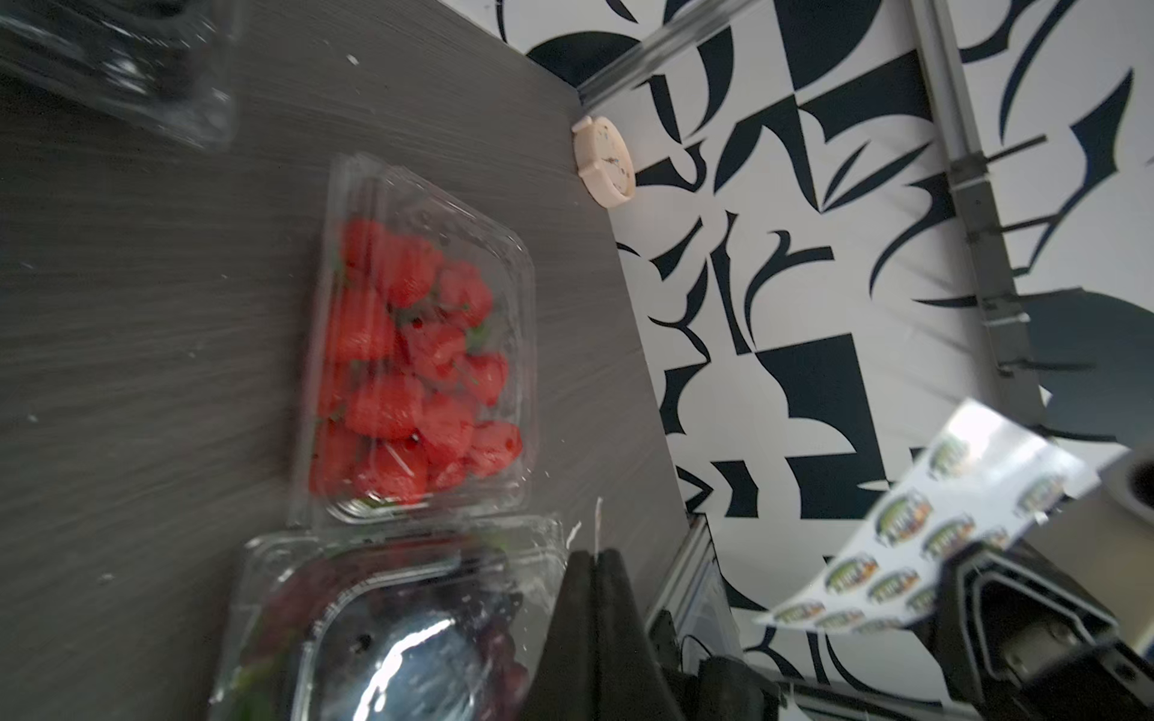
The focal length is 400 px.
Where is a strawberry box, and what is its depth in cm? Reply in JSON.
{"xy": [418, 404], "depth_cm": 24.9}
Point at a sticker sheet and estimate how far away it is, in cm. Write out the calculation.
Position in the image: (983, 484)
Endpoints: (842, 632), (1033, 434)
Size in the image = √((1033 − 842)² + (632 − 434)²) = 275 px
Actual size ≈ 10.2 cm
Depth = focal length × actual size / size in the image = 400 × 10.2 / 275 = 14.8 cm
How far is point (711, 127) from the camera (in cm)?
63.3
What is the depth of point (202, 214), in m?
0.23
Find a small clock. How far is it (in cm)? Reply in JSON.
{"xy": [598, 143], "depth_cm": 61.3}
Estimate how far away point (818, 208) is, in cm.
57.6
